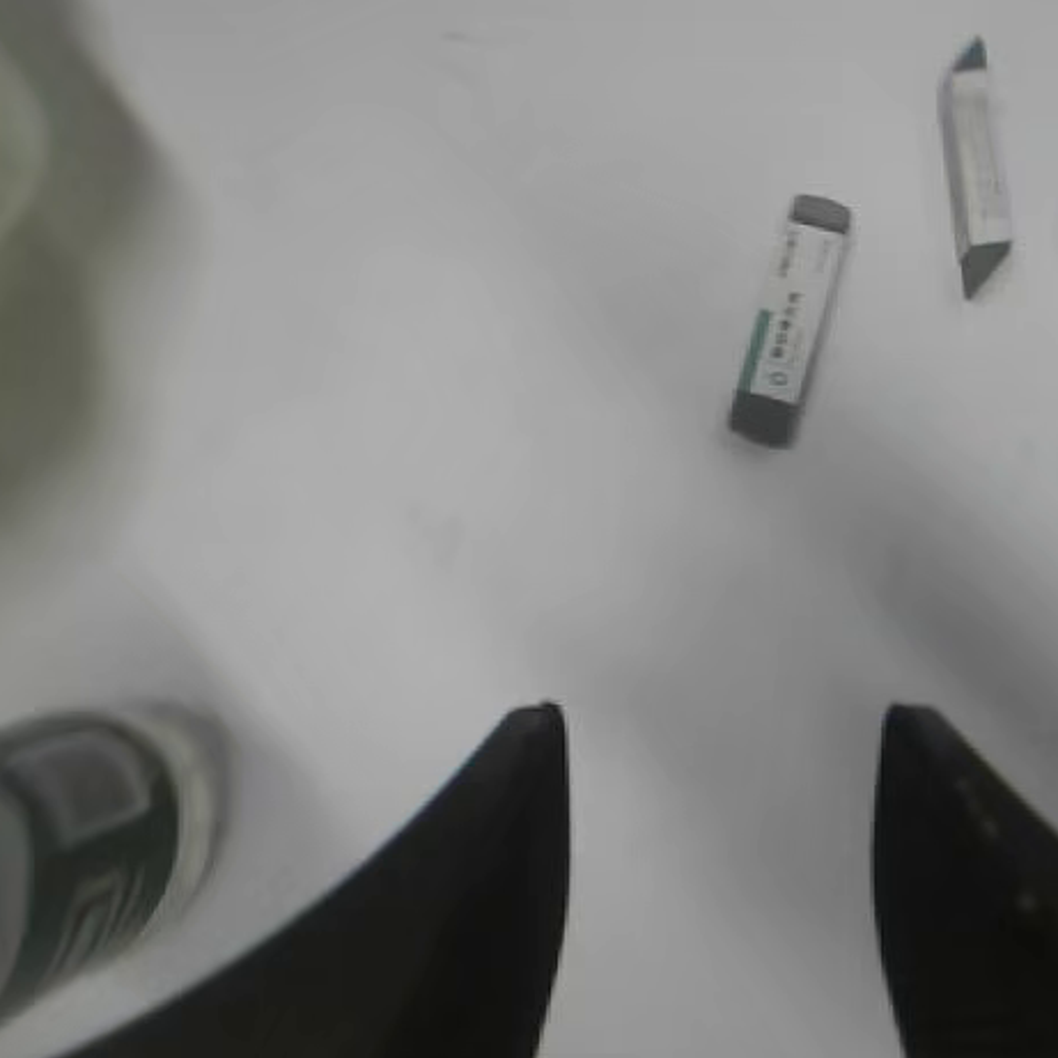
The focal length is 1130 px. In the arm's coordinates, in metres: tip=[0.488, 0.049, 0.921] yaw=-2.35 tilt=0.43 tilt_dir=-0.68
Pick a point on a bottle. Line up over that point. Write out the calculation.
Bottle: pixel (90, 808)
Going straight down, the gripper lands at: (740, 670)
Gap right in the picture: about -0.124 m
Gap up in the picture: about -0.021 m
Picture right, in the arm's axes = (cos(yaw), sin(yaw)) = (cos(-2.35), sin(-2.35)) = (-0.703, -0.711)
Picture up, in the arm's axes = (-sin(yaw), cos(yaw)) = (0.711, -0.703)
Move = gap right * picture right + gap up * picture up = -0.124 * (-0.703, -0.711) + (-0.021) * (0.711, -0.703) = (0.072, 0.103) m
New position = tip + move = (0.488, 0.049) + (0.072, 0.103) = (0.560, 0.152) m
Length of the move = sqrt(0.072^2 + 0.103^2) = 0.126 m
Lined up before the move (within 0.02 m)? 0.126 >= 0.02, so no
